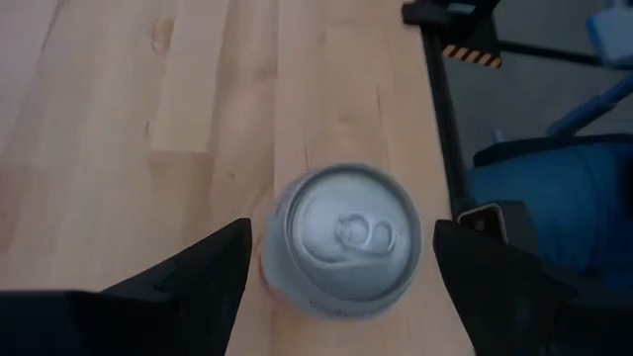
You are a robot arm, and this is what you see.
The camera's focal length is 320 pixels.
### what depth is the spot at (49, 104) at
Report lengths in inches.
About 9.4 inches

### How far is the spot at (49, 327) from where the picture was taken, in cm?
About 3.6 centimeters

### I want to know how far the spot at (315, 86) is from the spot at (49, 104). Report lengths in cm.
About 20.7 centimeters

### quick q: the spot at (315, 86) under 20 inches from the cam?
Yes

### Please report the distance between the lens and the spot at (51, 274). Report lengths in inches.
About 7.9 inches

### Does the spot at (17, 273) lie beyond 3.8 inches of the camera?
Yes

